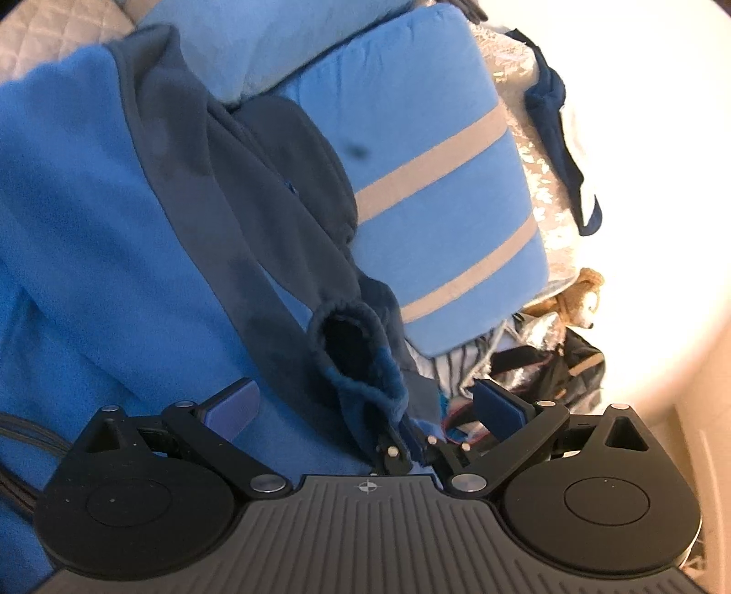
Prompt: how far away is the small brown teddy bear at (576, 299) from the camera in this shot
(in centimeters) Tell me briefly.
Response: The depth of the small brown teddy bear at (576, 299) is 88.9 centimeters.

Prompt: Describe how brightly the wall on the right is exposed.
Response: The wall is very bright and looks washed out to nearly plain white.

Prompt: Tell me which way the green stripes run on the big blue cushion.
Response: The stripes are beige, not green; they run diagonally.

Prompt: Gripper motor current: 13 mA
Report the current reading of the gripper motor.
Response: 13 mA

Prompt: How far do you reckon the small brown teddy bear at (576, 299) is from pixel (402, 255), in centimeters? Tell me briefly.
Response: The small brown teddy bear at (576, 299) and pixel (402, 255) sit about 72.1 centimeters from each other.

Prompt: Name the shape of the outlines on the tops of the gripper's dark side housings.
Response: Round, like circles

